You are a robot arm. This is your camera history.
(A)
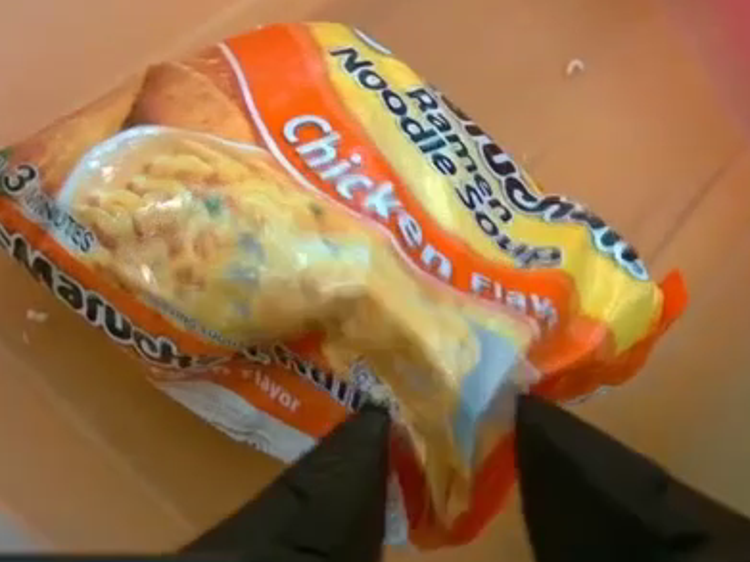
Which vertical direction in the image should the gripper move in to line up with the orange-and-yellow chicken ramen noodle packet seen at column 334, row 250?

up

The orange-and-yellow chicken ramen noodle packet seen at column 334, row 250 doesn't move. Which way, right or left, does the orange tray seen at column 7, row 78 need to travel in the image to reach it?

right

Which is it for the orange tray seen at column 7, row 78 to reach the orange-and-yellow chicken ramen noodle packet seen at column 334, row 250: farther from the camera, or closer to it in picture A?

closer

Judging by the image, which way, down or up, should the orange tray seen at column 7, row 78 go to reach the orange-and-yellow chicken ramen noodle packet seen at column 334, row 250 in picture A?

down

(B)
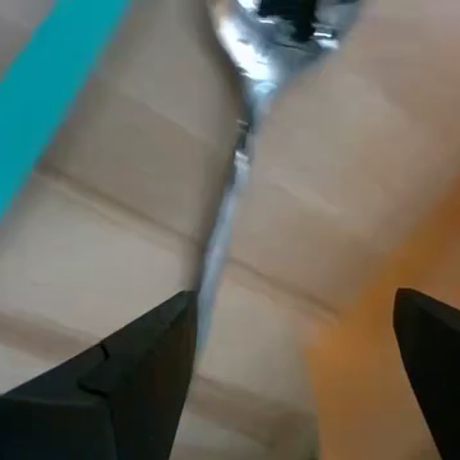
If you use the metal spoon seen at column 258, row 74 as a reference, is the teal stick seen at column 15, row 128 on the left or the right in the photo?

left

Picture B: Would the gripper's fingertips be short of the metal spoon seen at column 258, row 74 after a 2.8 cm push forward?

Yes

